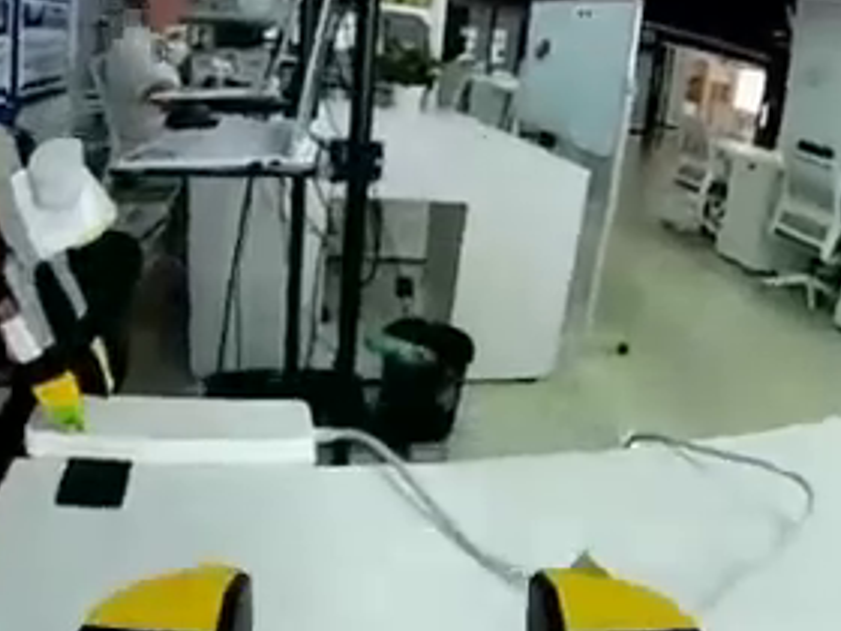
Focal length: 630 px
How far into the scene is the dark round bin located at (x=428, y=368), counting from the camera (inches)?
65 in
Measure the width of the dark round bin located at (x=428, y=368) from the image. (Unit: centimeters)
21 cm
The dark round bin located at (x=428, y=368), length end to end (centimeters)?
34 cm
